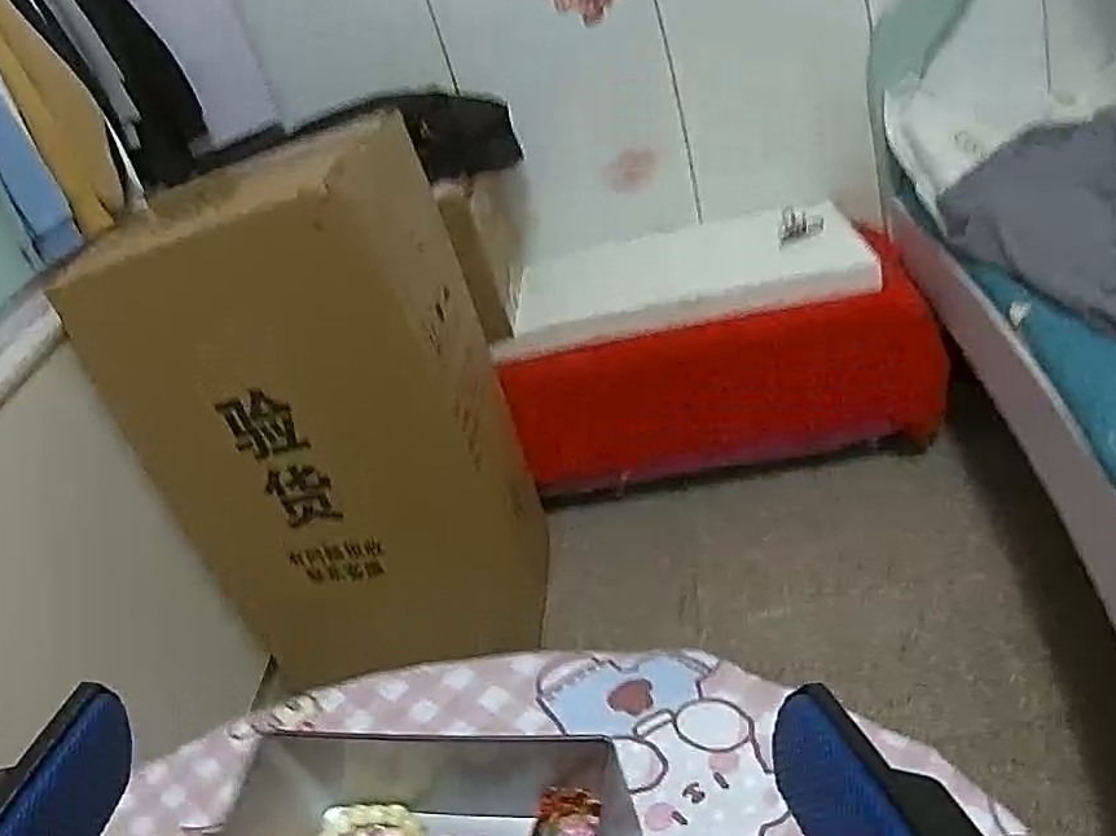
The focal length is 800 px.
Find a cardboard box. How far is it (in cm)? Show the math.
Position in the image: (475, 206)
Endpoints: (470, 179), (500, 338)
Apparent size = sqrt((500 - 470)^2 + (338 - 179)^2) = 162 px
Physical size: about 27.0 cm
Depth = focal length * physical size / apparent size = 800 * 27.0 / 162 = 133.3 cm
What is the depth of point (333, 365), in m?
0.941
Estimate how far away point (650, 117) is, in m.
1.349
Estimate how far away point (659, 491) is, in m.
1.494
